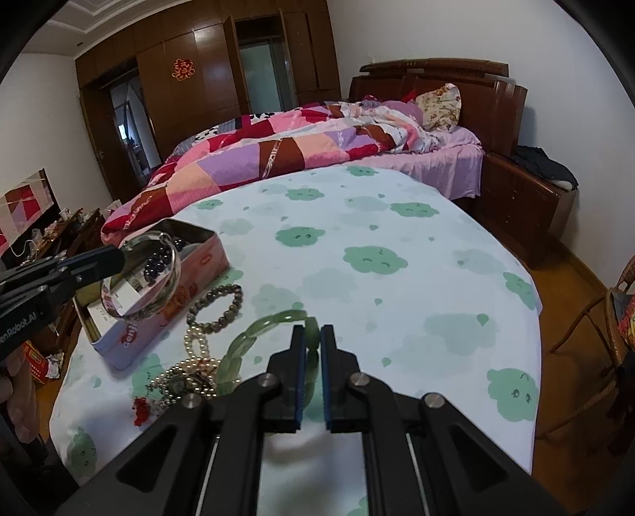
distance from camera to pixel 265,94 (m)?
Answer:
In camera coordinates, pixel 265,94 has a depth of 3.066 meters.
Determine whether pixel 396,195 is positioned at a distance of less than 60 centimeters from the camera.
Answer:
yes
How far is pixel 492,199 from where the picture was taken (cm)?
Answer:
In camera coordinates, pixel 492,199 has a depth of 103.8 centimeters.
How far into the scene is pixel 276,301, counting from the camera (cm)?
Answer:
The distance between the lens and pixel 276,301 is 23.7 centimeters.
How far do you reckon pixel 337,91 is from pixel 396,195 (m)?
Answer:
The Euclidean distance from pixel 337,91 to pixel 396,195 measures 3.416 meters.
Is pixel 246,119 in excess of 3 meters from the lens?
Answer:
no
